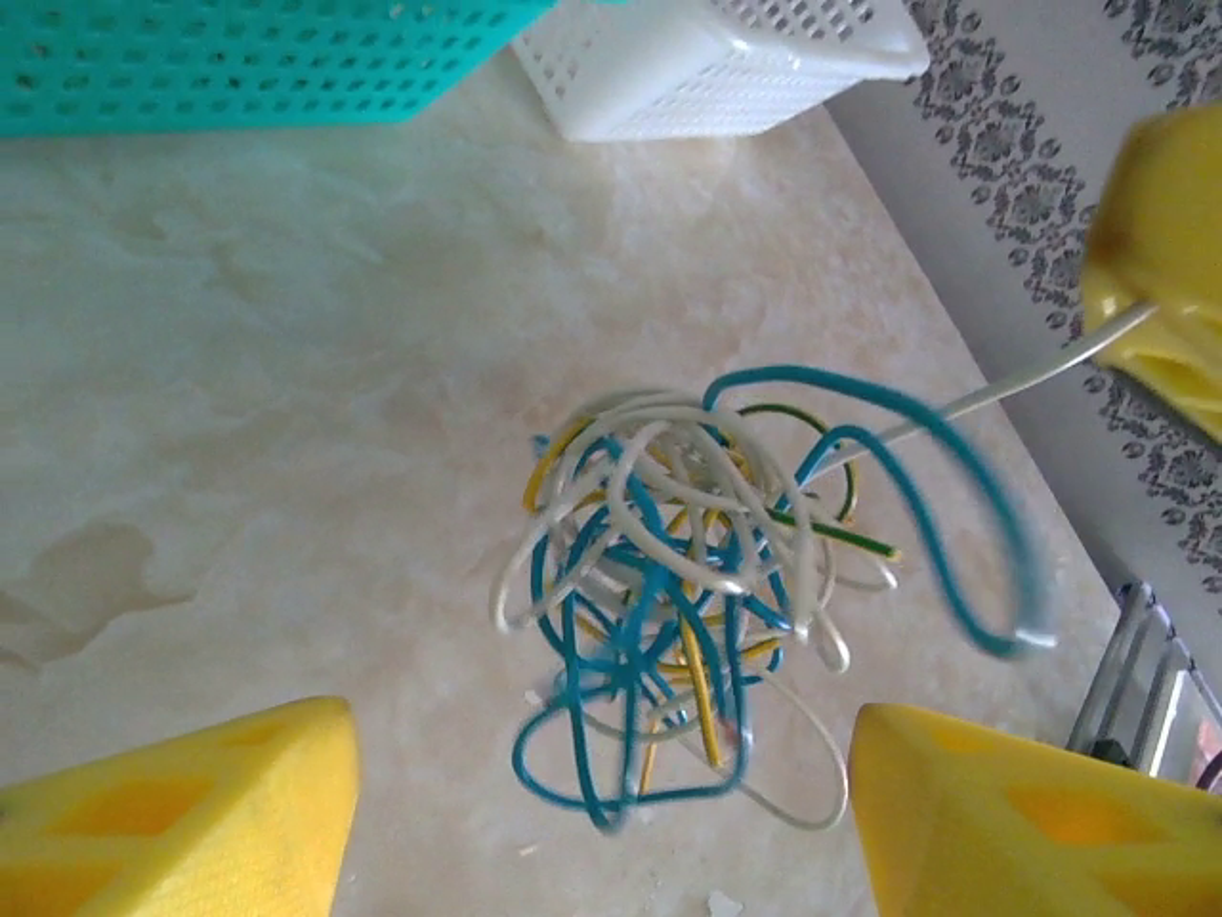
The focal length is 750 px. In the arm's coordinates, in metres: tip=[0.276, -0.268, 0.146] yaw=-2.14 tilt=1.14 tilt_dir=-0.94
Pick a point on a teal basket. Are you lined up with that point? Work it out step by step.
Teal basket: pixel (86, 65)
Going straight down, the gripper lands at: (278, 826)
Gap right in the picture: about -0.099 m
Gap up in the picture: about 0.160 m
Picture right, in the arm's axes = (cos(yaw), sin(yaw)) = (cos(-2.14), sin(-2.14)) = (-0.539, -0.842)
Picture up, in the arm's axes = (-sin(yaw), cos(yaw)) = (0.842, -0.539)
Move = gap right * picture right + gap up * picture up = -0.099 * (-0.539, -0.842) + 0.160 * (0.842, -0.539) = (0.188, -0.003) m
Goal = tip + move = (0.276, -0.268) + (0.188, -0.003) = (0.464, -0.271) m
Length of the move = sqrt(0.188^2 + (-0.003)^2) = 0.188 m
Lined up (within 0.02 m)? 0.188 >= 0.02, so no
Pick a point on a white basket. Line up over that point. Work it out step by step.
White basket: pixel (638, 67)
Going straight down, the gripper lands at: (278, 826)
Gap right in the picture: about 0.058 m
Gap up in the picture: about 0.279 m
Picture right, in the arm's axes = (cos(yaw), sin(yaw)) = (cos(-2.14), sin(-2.14)) = (-0.539, -0.842)
Picture up, in the arm's axes = (-sin(yaw), cos(yaw)) = (0.842, -0.539)
Move = gap right * picture right + gap up * picture up = 0.058 * (-0.539, -0.842) + 0.279 * (0.842, -0.539) = (0.204, -0.199) m
Goal = tip + move = (0.276, -0.268) + (0.204, -0.199) = (0.480, -0.467) m
Length of the move = sqrt(0.204^2 + (-0.199)^2) = 0.285 m
Already lined up (within 0.02 m)? 0.285 >= 0.02, so no
